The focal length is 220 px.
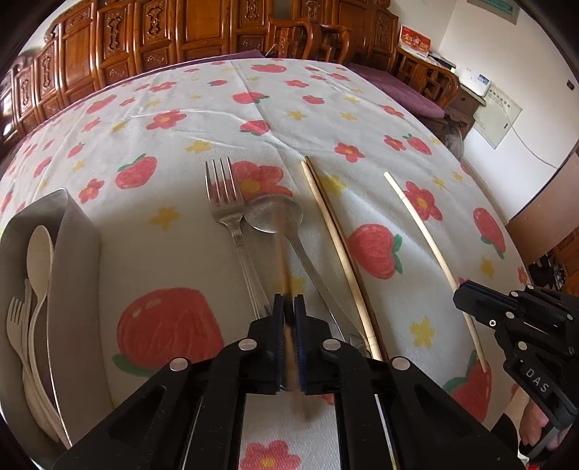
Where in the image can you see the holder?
(72, 231)

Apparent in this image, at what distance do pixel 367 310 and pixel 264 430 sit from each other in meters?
0.103

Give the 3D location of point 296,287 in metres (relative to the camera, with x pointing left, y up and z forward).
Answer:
(-0.005, -0.027, 0.146)

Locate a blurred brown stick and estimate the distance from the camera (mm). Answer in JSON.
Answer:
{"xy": [282, 253], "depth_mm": 156}

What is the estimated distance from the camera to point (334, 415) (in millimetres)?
106

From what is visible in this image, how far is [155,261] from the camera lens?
0.455ft

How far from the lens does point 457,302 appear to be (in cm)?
12.7

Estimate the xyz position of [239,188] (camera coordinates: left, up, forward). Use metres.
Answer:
(0.041, 0.048, 0.179)

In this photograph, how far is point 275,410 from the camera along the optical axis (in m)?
0.105

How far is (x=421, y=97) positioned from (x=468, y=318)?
109.9 cm

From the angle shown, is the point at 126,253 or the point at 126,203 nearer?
the point at 126,253

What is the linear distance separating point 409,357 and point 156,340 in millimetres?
172

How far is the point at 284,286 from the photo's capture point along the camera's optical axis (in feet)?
0.471

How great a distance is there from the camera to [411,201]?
20.6cm

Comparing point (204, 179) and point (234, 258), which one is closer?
point (234, 258)

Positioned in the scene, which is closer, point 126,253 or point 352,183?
point 126,253

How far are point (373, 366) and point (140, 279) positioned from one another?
151mm

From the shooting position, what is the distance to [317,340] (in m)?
0.085

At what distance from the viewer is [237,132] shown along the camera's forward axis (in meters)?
0.223
